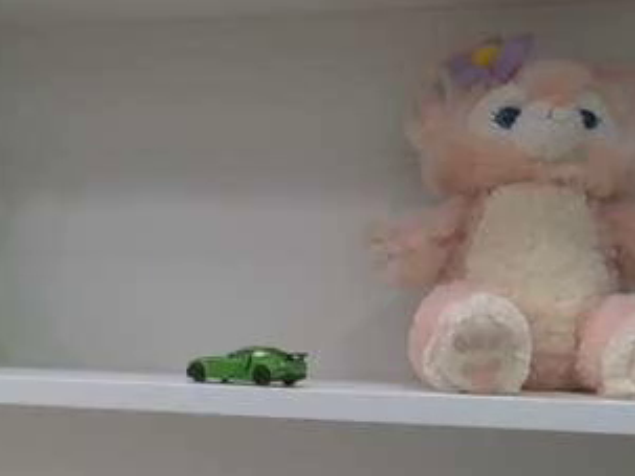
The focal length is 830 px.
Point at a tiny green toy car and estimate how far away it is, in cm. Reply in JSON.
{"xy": [258, 365], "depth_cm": 51.8}
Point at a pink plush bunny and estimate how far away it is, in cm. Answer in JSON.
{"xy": [539, 149], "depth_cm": 57.8}
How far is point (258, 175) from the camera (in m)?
0.740
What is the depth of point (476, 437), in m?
0.709
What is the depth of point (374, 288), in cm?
72.2
